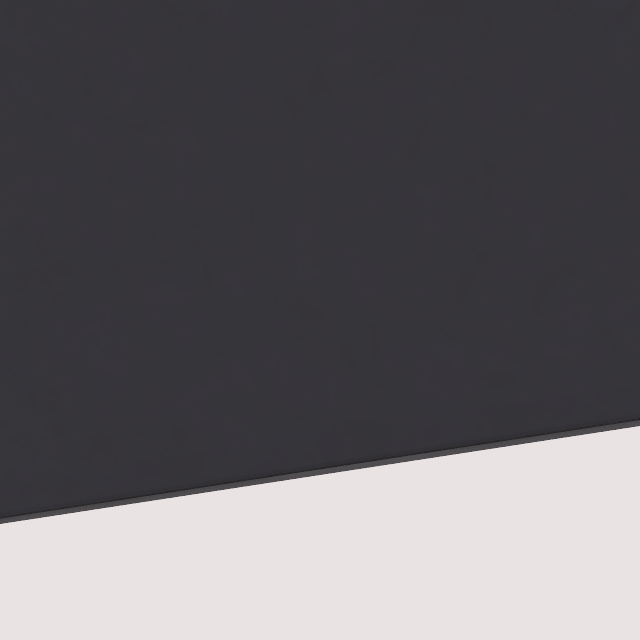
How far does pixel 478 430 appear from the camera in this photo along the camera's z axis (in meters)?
2.043

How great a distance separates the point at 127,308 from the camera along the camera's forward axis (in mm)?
1948

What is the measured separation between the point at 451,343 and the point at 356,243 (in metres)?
1.028

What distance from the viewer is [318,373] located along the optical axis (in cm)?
199.7

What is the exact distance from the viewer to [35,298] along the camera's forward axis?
76.75 inches

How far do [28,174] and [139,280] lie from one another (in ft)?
3.359

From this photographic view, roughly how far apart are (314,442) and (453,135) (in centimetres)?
243.4

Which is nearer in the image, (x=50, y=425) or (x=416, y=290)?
(x=416, y=290)

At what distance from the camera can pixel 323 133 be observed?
174.9cm

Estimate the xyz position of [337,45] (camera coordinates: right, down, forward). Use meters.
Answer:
(0.113, -1.768, 1.671)

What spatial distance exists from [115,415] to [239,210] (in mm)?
1890

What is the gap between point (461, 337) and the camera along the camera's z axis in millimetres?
1937

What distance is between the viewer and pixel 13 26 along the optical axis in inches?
66.43

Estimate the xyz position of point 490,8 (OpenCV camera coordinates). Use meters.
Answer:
(1.069, -1.954, 1.627)

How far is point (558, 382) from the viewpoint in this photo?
1.975 m

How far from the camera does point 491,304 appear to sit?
189.7 cm

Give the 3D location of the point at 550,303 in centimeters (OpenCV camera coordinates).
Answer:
(167.8, -12.0, 188.9)

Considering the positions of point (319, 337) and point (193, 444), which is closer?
point (319, 337)

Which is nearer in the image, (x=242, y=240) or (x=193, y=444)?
(x=242, y=240)

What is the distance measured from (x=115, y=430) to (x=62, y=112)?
2.326 metres

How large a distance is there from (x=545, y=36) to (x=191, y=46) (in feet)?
7.431
